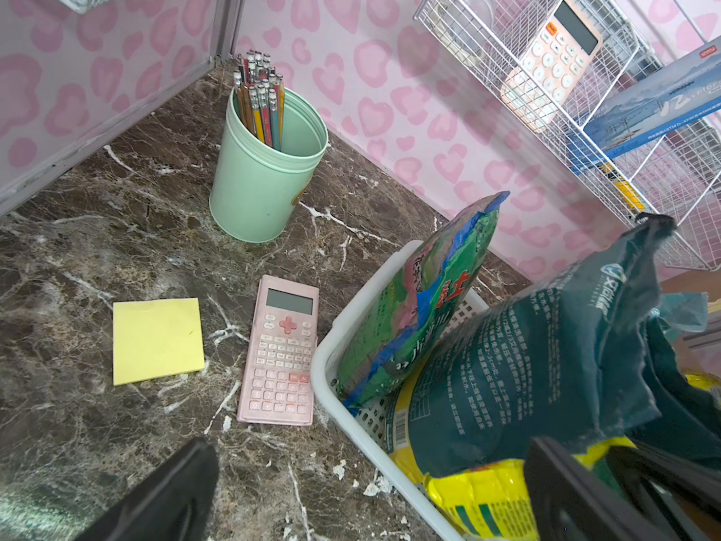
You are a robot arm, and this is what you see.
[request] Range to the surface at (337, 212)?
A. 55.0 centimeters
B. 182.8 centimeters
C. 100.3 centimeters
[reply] A
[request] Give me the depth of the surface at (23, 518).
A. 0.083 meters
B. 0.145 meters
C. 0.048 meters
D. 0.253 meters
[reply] D
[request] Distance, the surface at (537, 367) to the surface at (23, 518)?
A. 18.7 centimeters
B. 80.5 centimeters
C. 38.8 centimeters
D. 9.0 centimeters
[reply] C
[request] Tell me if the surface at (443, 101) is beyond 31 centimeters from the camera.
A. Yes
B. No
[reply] A
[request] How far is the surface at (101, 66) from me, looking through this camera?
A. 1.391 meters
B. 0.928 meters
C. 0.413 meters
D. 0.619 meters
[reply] C
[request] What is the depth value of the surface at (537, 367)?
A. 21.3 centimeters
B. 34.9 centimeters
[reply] A
